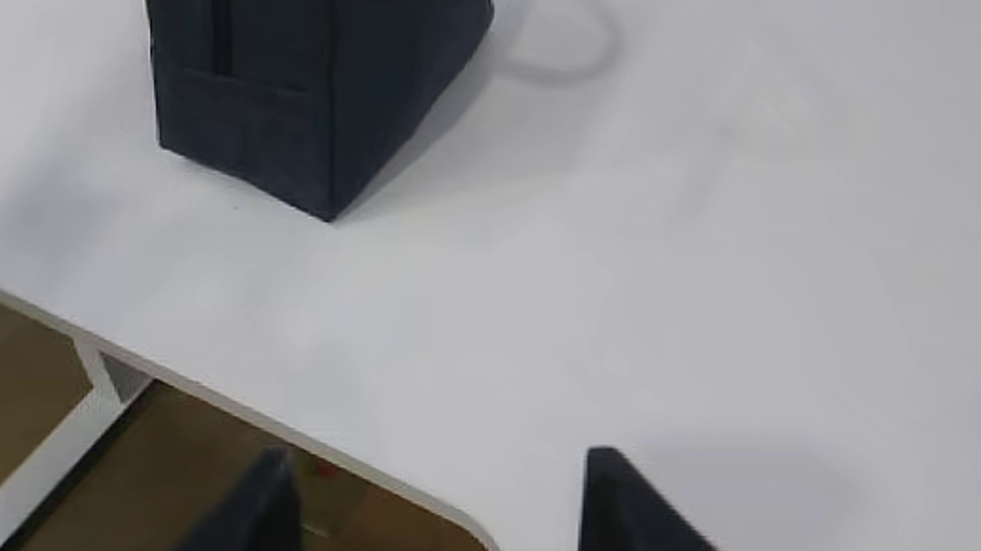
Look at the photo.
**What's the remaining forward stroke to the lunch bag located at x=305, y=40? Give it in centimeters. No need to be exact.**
Estimated 38 cm.

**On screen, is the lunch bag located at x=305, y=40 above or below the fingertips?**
The lunch bag located at x=305, y=40 appears above the fingertips in the photo.

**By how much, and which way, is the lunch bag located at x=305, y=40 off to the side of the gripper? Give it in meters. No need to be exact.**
Looks like 0.06 m to the left.

